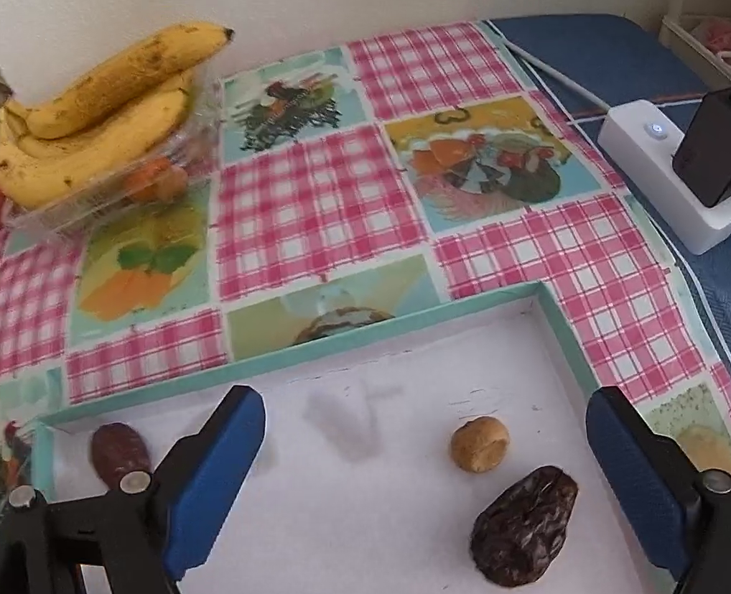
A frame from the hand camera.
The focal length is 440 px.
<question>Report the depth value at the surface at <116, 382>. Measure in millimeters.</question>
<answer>233 mm</answer>
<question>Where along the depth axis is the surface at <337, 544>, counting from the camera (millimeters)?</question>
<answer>179 mm</answer>
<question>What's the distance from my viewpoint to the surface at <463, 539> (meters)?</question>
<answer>0.172 m</answer>
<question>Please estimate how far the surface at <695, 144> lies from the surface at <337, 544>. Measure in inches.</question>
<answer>11.3 in</answer>
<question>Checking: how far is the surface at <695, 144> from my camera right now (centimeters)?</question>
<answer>19.0 cm</answer>
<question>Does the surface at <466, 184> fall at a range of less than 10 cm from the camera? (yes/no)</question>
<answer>no</answer>
